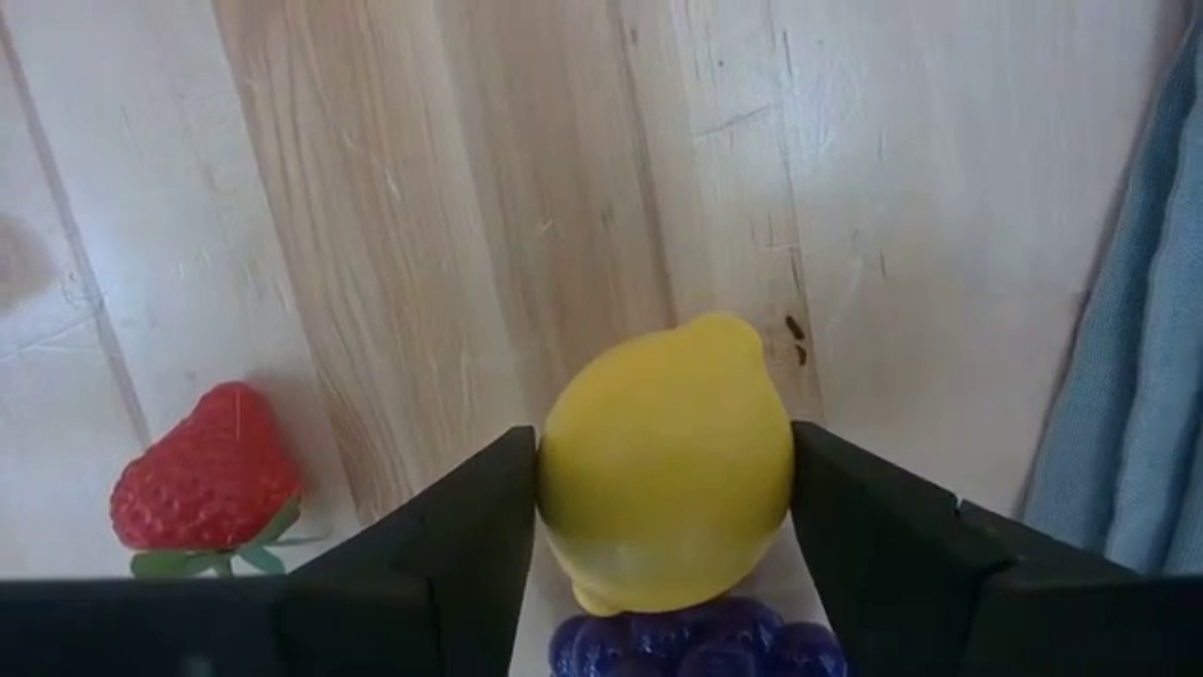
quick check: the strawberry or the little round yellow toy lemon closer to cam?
the little round yellow toy lemon
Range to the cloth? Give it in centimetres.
12.0 centimetres
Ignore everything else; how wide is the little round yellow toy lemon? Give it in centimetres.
4.1 centimetres
